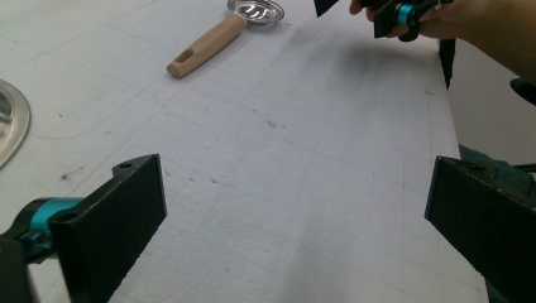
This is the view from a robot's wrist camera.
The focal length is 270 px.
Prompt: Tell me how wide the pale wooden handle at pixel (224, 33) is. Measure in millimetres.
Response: 22 mm

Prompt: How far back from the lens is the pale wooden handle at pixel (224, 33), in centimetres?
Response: 28.4 cm

